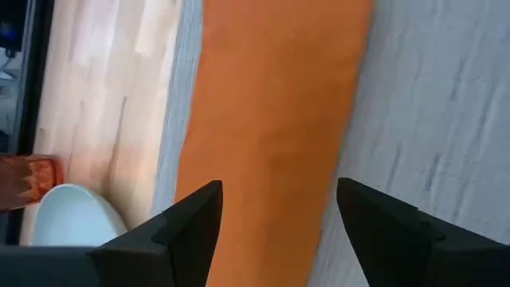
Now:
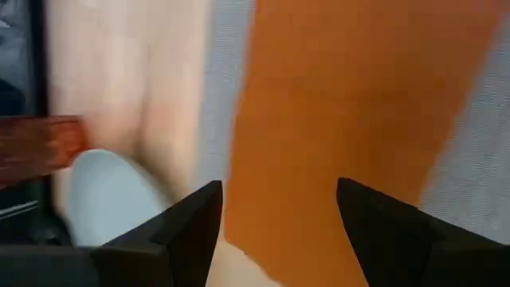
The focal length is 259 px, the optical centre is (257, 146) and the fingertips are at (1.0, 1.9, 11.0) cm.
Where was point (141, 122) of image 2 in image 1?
[111, 159]
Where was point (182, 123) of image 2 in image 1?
[145, 160]
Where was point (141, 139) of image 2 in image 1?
[110, 174]
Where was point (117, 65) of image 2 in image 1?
[96, 111]
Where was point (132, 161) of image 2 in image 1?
[97, 194]
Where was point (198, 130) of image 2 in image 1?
[157, 165]
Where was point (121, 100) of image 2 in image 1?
[96, 140]
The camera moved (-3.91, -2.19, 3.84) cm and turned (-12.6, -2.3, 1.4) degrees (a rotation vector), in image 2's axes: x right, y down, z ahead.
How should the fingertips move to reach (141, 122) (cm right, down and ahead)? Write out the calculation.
In image 1: (111, 159)
Lens distortion: small
With the camera's turn undone = (111, 159) rotated by (12.6, 2.3, -1.4) degrees = (122, 105)
Shift in x = 122 − 141 = -19 px
Pixels from centre = 122 − 257 = -135 px
Depth = (focal length × move right − pixels from centre × move ahead) / shift = (259 × (-3.91) − (-135) × 3.84) / (-19) = (-1012.69 − (-518.4)) / (-19) = -494.29 / (-19) = 26.0 cm
Right of the camera = (x − centre x) × depth / focal length = (141 − 257) × 26.0 / 259 = -11.6 cm
Down from the camera = (y − centre y) × depth / focal length = (122 − 146) × 26.0 / 259 = -2.4 cm
Offset = (right, down, depth) − fingertips = (-11.6, -2.4, 26.0) − (1.0, 1.9, 11.0) = (-12.6, -4.3, 15.0) cm
Between the fingers? no
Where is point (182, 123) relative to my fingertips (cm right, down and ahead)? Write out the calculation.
In image 1: (145, 160)
Lens distortion: small
With the camera's turn undone = (145, 160) rotated by (12.6, 2.3, -1.4) degrees = (156, 105)
Shift in x = 156 − 182 = -26 px
Pixels from centre = 156 − 257 = -101 px
Depth = (focal length × move right − pixels from centre × move ahead) / shift = (259 × (-3.91) − (-101) × 3.84) / (-26) = (-1012.69 − (-387.84)) / (-26) = -624.85 / (-26) = 24.0 cm
Right of the camera = (x − centre x) × depth / focal length = (182 − 257) × 24.0 / 259 = -6.9 cm
Down from the camera = (y − centre y) × depth / focal length = (123 − 146) × 24.0 / 259 = -2.1 cm
Offset = (right, down, depth) − fingertips = (-6.9, -2.1, 24.0) − (1.0, 1.9, 11.0) = (-7.9, -4.0, 13.0) cm
Between the fingers? no
